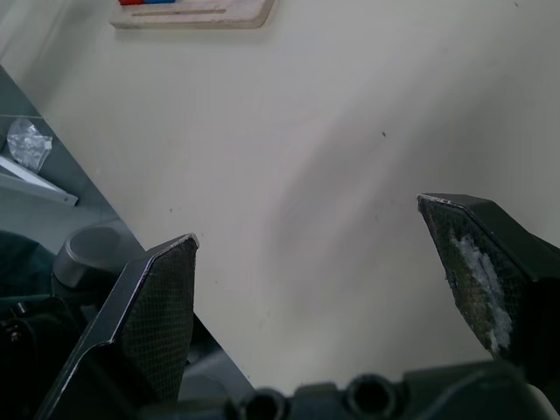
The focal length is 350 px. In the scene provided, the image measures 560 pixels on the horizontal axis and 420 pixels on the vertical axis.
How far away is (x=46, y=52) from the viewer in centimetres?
31.6

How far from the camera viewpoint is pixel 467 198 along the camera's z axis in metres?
0.084

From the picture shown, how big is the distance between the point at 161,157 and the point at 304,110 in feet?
0.320

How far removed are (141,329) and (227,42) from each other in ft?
0.674

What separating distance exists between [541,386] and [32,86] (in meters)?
0.390

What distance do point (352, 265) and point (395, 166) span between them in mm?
46

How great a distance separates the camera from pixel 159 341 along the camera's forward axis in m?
0.072

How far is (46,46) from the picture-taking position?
1.047 ft

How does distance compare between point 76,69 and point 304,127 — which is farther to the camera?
point 76,69

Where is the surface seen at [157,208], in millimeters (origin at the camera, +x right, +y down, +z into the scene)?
(-71, -1, 207)

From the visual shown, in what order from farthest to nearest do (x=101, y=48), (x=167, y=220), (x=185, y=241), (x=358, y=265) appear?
(x=101, y=48) > (x=167, y=220) > (x=358, y=265) > (x=185, y=241)

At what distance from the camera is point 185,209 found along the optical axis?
19.7cm

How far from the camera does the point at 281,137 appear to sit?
0.594ft

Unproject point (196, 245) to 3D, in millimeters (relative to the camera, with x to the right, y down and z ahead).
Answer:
(-23, 10, 101)

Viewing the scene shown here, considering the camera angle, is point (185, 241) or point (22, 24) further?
point (22, 24)

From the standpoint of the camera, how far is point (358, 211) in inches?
5.90

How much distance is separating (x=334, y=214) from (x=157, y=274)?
0.312 ft

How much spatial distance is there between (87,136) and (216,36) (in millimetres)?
121

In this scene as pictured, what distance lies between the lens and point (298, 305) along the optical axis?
0.150m

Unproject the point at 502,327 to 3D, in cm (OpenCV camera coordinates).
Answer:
(4.4, 2.3, 6.7)

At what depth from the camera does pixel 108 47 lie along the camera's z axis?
0.277 metres

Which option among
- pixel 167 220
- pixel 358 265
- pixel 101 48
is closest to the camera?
pixel 358 265

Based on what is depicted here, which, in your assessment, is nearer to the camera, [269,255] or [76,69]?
[269,255]
